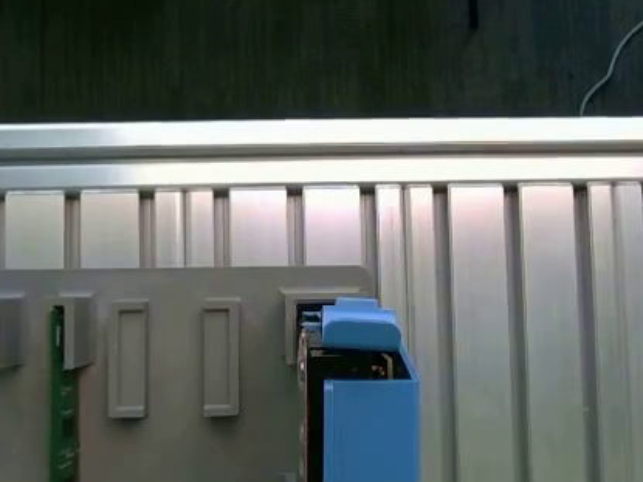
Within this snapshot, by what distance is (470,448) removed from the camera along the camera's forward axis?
329mm

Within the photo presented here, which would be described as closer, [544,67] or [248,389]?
[248,389]

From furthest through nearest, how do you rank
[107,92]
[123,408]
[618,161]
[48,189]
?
[107,92], [618,161], [48,189], [123,408]

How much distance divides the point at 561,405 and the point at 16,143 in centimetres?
32.9

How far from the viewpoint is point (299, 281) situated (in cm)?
32.3

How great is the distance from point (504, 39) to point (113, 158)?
42.96 inches

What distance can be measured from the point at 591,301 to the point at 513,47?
102.5 cm

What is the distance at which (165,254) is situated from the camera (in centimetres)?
32.7

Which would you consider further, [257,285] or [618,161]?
[618,161]

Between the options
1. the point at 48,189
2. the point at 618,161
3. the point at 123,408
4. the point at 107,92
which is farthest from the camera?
the point at 107,92

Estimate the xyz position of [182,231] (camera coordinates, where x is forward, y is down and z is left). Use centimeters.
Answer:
(32.9, -0.5, 7.5)

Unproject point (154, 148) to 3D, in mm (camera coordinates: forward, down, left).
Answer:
(333, -50, 91)

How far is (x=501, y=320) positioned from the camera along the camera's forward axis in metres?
0.337

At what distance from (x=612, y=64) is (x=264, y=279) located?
3.891ft

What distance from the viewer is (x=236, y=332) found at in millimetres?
312

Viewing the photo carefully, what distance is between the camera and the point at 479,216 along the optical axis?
342mm

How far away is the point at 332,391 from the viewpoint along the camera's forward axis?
0.126m

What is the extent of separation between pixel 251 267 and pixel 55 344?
0.338 feet

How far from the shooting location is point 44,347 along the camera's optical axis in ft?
1.012

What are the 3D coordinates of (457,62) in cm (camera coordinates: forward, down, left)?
(123.3, -35.4, -27.1)

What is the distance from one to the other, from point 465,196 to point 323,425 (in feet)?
0.768

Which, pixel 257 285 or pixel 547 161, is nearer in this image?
pixel 257 285

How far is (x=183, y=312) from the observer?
12.39 inches
